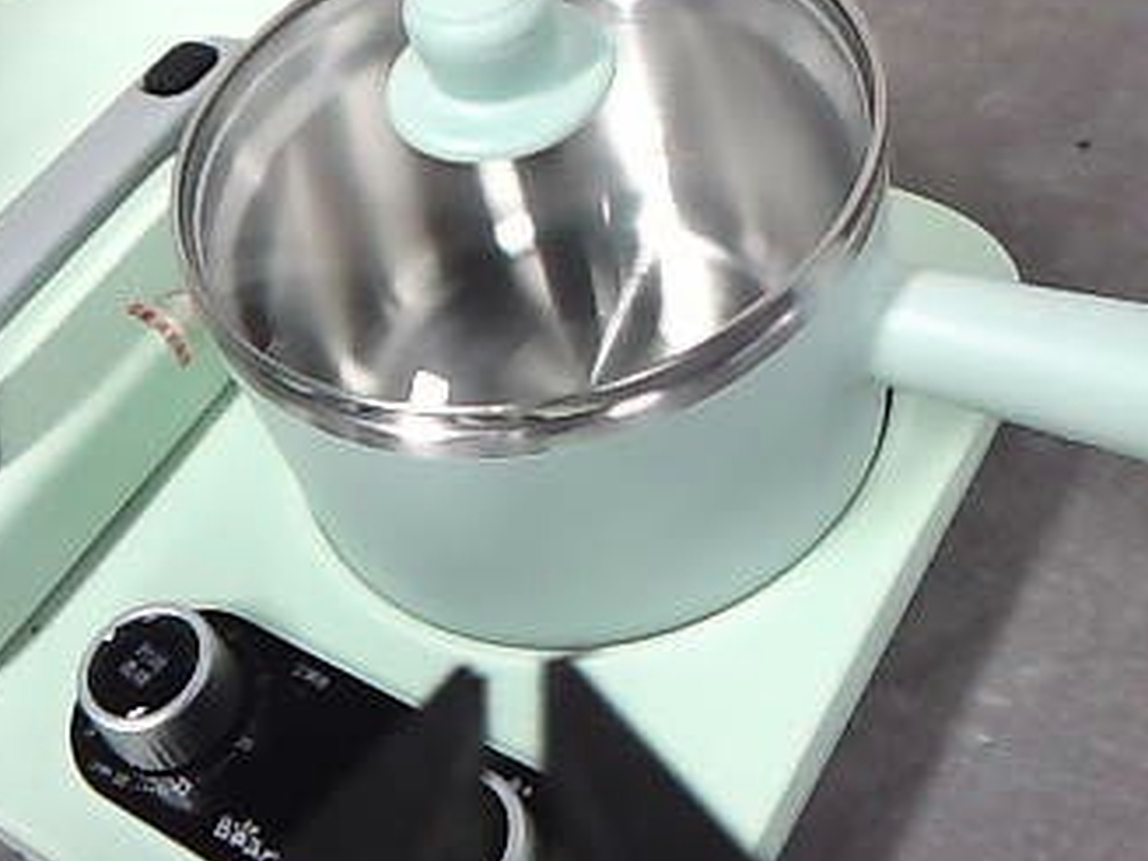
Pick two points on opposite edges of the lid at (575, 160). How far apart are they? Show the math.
Physical size ≈ 15.0 cm
Edge pixels: (194, 279), (872, 69)
Size in pixels = √((872 − 194)² + (279 − 69)²) = 710 px
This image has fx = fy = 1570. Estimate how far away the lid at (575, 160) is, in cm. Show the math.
Distance = focal length × physical size / size in pixels = 1570 × 15.0 / 710 = 33.2 cm
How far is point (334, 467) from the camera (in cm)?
33.4
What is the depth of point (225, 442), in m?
0.420
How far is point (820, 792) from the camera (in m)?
0.383
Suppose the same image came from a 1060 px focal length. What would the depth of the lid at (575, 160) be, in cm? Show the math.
Distance = focal length × physical size / size in pixels = 1060 × 15.0 / 710 = 22.4 cm
